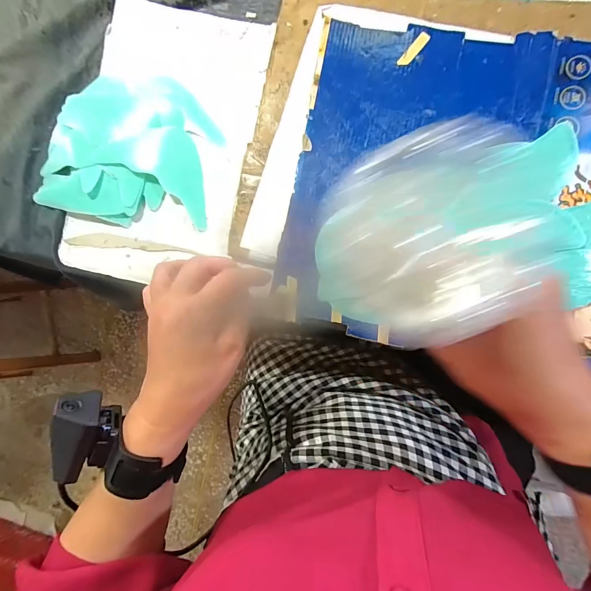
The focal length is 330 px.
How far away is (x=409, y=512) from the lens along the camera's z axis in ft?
0.716

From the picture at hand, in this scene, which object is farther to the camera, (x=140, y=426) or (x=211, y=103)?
(x=211, y=103)

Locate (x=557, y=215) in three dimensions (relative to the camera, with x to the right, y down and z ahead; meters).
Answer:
(0.235, -0.072, 0.300)

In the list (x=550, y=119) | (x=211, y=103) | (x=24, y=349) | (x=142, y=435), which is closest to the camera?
(x=142, y=435)

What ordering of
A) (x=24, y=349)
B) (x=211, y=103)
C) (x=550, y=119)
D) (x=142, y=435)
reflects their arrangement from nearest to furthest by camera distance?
(x=142, y=435), (x=550, y=119), (x=211, y=103), (x=24, y=349)

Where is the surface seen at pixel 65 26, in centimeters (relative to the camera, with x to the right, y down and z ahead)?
(-25.1, -29.3, 36.4)

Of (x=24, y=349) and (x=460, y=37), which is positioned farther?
(x=24, y=349)

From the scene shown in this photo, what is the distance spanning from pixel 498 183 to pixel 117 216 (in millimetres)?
380

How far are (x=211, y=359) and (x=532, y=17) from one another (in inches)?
16.77

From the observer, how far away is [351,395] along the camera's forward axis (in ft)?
1.377

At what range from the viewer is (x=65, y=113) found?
364 mm

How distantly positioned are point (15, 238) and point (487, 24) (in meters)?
0.528

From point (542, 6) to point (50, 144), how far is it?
20.23 inches

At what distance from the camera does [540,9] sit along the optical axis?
314 mm

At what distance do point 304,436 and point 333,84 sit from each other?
1.207 feet

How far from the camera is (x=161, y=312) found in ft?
0.857

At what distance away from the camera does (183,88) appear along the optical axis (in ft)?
1.181

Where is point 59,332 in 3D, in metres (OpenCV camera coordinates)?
(-0.718, 0.112, 1.014)

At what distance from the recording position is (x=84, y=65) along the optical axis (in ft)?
1.204

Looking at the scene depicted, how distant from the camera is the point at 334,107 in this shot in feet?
1.078

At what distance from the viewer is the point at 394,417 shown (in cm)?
38.1

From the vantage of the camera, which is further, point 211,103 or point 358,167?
point 211,103

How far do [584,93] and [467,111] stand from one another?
0.100 m
